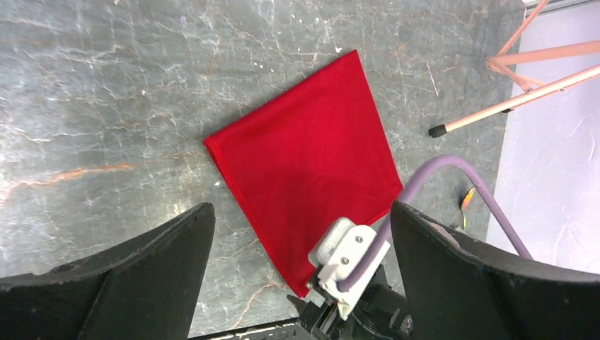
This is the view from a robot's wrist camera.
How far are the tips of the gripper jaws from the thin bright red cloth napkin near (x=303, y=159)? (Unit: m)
It's 0.224 m.
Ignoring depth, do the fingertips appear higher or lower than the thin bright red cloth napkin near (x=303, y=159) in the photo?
In the photo, the fingertips appear lower than the thin bright red cloth napkin near (x=303, y=159).
